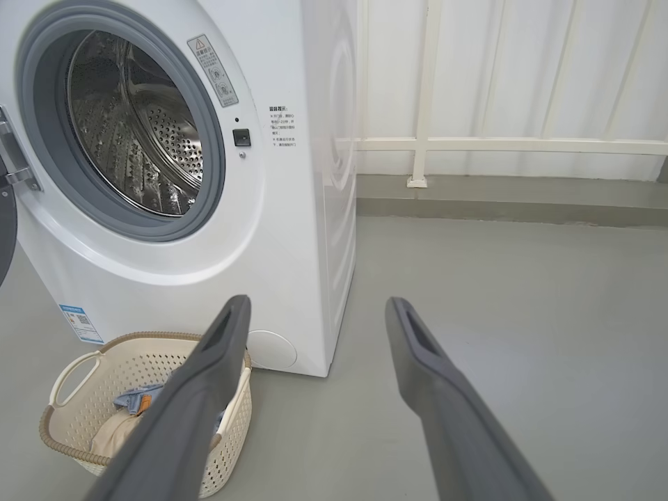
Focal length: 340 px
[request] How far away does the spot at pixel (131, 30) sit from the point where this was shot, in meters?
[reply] 0.369 m
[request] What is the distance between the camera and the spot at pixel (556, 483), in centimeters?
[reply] 48.3 cm
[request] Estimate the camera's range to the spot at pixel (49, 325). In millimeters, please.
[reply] 790 mm
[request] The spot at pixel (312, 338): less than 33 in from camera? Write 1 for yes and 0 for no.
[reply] 1
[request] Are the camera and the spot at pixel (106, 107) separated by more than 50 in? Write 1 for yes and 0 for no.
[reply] 0
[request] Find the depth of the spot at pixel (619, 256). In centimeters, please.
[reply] 95.2 cm
